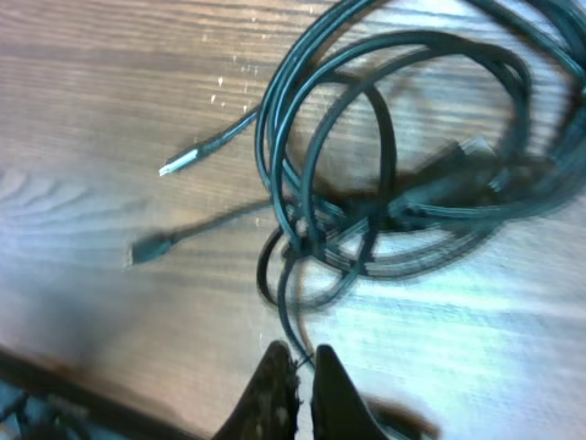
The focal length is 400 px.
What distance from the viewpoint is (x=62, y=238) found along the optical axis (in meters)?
0.316

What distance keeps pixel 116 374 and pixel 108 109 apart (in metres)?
0.231

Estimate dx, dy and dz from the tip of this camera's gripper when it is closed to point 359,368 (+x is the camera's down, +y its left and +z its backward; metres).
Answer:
(0.057, -0.037, -0.148)

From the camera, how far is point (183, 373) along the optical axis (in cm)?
31.5

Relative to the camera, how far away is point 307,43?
0.604 feet

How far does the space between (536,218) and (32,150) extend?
326 mm

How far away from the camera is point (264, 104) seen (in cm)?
20.1

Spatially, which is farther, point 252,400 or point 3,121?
point 3,121

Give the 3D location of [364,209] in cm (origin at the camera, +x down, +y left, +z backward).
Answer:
(-0.5, -3.7, -20.0)

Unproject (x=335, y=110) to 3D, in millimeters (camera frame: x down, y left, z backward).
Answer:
(-52, -20, -188)

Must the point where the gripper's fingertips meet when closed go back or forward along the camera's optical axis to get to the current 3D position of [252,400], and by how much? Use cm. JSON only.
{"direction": "back", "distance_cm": 2.9}

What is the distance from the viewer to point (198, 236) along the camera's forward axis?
0.848ft

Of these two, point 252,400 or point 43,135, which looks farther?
point 43,135

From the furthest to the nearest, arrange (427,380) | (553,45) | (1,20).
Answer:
(1,20) → (427,380) → (553,45)

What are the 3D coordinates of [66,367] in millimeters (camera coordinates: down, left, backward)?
(139, 213, -382)

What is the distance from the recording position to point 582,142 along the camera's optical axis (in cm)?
14.6

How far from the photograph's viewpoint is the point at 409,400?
0.777 ft

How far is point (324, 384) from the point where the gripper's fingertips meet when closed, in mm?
24

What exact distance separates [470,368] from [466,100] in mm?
142

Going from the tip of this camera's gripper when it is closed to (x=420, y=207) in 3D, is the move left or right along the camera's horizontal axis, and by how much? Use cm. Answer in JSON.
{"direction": "right", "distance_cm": 5.5}

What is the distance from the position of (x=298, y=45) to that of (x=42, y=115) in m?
0.197

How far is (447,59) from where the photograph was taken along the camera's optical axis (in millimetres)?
167

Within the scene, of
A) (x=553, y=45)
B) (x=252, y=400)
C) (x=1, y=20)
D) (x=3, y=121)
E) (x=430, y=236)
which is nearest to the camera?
(x=252, y=400)

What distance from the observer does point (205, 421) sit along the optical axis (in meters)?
0.326

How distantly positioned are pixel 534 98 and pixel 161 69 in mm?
190

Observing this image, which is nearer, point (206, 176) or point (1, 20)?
point (206, 176)

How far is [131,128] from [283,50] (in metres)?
0.114
